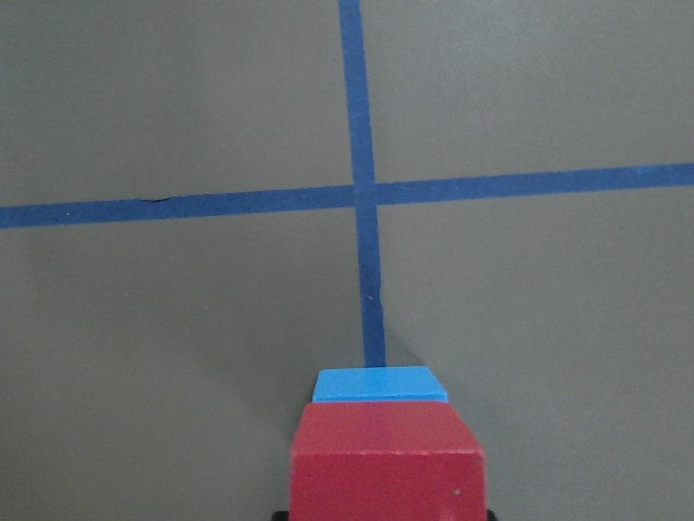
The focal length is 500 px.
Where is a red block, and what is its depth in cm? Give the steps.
Position in the image: (370, 460)
Edge pixels: (292, 461), (484, 461)
Size in the image = 484 - 292 = 192 px
True size ≈ 5.1 cm
Distance = focal length * true size / size in the image = 500 * 5.1 / 192 = 13.3 cm
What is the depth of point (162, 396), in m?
0.233
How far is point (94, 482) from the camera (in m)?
0.235
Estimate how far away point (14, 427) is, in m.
0.235
